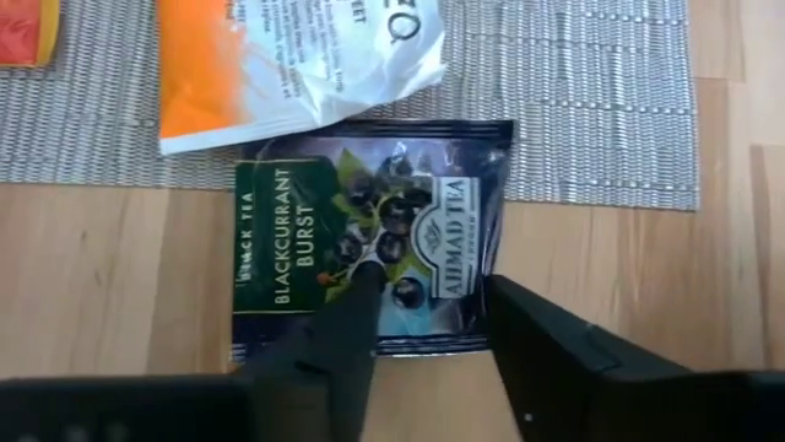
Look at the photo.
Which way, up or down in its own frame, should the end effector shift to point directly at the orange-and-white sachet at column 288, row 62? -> Up
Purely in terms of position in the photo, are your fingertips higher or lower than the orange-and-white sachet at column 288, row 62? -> Lower
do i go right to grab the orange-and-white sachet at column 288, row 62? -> Nope
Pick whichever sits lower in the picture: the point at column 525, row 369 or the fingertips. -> The point at column 525, row 369
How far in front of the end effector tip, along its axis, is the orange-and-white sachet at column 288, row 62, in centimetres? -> Around 0.7 centimetres
